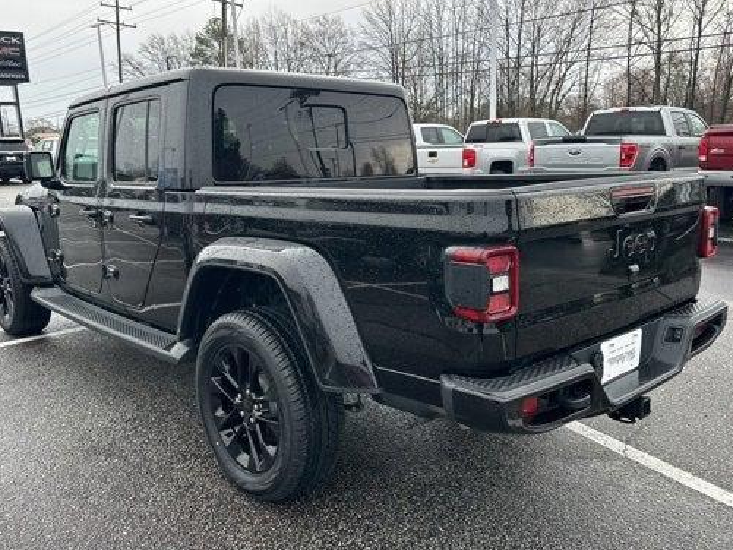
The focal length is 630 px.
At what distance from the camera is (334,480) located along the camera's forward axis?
2933 millimetres

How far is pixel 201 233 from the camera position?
3028 millimetres

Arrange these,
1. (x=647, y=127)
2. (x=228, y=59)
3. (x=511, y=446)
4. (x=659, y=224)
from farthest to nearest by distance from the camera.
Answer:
(x=228, y=59) → (x=647, y=127) → (x=511, y=446) → (x=659, y=224)

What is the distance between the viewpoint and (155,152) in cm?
335

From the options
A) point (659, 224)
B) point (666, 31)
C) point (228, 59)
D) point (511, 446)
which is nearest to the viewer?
point (659, 224)

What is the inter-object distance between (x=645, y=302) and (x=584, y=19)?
36.5 meters

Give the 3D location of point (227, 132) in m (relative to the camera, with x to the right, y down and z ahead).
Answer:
(-0.71, -0.73, 3.22)

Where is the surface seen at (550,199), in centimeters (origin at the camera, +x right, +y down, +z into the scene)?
(62, -25, 211)

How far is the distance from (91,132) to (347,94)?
173 centimetres

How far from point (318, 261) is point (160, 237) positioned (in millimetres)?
1258

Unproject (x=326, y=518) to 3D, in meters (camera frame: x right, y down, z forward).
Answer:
(-0.17, 1.03, 2.64)

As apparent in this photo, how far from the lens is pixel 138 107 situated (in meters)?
3.53

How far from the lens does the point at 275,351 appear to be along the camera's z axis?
8.39 ft

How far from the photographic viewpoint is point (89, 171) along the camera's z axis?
409cm

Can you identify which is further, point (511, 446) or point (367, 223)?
point (511, 446)

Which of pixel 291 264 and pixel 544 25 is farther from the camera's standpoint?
pixel 544 25

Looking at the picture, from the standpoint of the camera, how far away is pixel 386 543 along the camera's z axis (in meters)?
2.46

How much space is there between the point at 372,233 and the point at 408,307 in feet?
0.99

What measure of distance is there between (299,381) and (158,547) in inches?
33.3

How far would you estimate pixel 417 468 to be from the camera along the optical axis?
9.95 feet

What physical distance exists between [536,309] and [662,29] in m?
35.1

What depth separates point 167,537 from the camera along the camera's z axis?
99.3 inches

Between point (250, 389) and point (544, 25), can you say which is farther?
point (544, 25)
